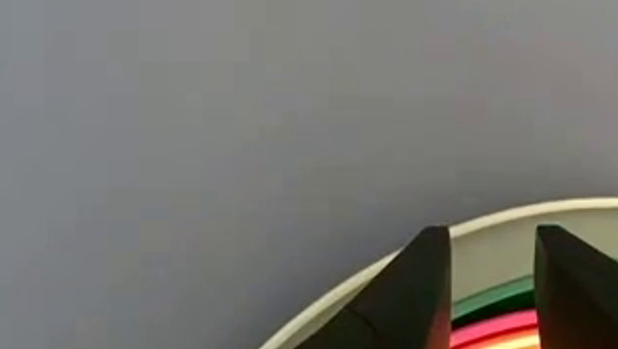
### I need to know which of the spot at pixel <311, 300> and the spot at pixel <403, 322> is farther from the camera.
the spot at pixel <311, 300>

### Is it the case that the spot at pixel <420, 262> lies farther from the camera than the spot at pixel <280, 262>? Reply YES or NO.
NO

### Find the distance between the spot at pixel <311, 300> and the spot at pixel <456, 139>. Round it.
approximately 0.06 meters

### What distance separates the spot at pixel <426, 123> from the camera? Round it.
approximately 0.18 meters

### Please determine how far apart the spot at pixel <426, 123> and the spot at pixel <280, 262> are. Round it.
approximately 0.06 meters

### i need the depth for the spot at pixel <456, 139>
Round it.
approximately 0.18 meters

### How far does the spot at pixel <454, 86> lie from the point of view of this shot? Round it.
approximately 0.18 meters

